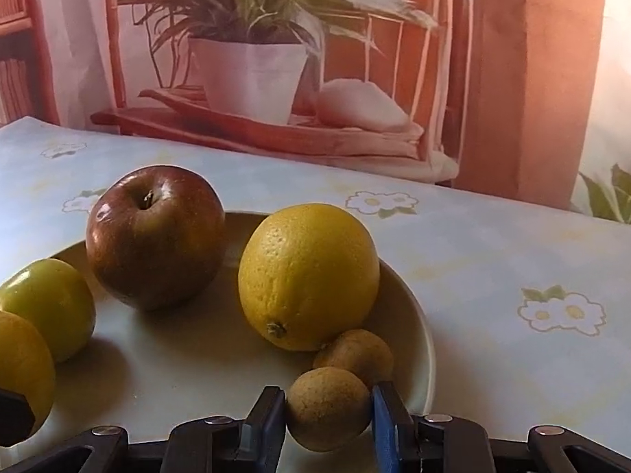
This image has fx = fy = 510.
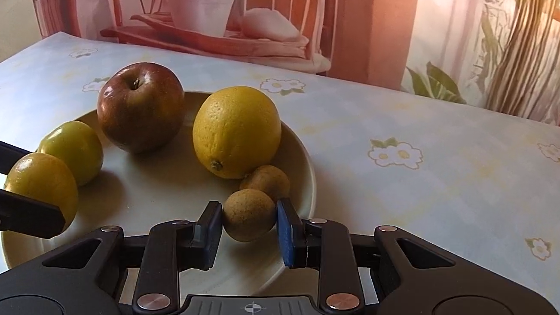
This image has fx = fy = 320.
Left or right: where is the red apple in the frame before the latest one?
Left.

